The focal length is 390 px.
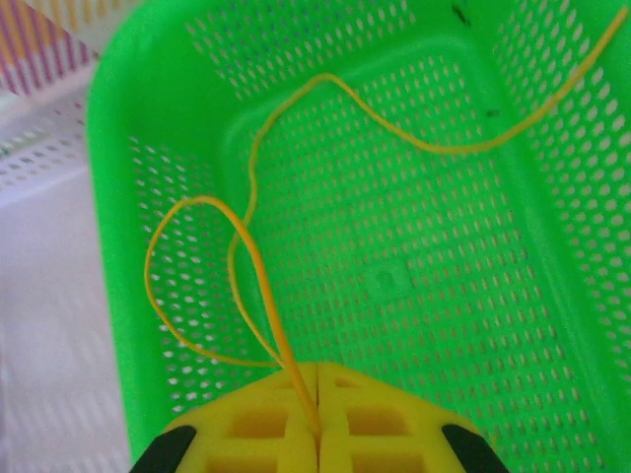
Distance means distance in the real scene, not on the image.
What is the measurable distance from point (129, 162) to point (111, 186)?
0.020 m

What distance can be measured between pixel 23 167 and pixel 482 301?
374 millimetres

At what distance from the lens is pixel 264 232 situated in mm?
281

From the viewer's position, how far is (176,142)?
0.865ft

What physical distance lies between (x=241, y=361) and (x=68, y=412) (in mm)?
192

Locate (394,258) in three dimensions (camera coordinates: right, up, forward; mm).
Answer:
(54, -13, 250)

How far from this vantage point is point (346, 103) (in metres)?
0.272

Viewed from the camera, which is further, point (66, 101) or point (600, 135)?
point (66, 101)

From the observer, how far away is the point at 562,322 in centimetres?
21.6

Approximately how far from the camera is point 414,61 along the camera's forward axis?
25.8 cm

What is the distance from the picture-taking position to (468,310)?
234 mm

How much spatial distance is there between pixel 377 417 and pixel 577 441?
20.5 cm

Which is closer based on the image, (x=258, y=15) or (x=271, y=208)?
(x=258, y=15)

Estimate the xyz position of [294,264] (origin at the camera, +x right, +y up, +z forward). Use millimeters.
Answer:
(-12, -19, 271)

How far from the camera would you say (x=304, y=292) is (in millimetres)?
267

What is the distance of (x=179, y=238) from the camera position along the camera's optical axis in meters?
0.243

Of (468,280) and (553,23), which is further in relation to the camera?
(468,280)

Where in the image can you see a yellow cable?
[279,340]

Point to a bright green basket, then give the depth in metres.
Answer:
(463, 246), 0.238 metres
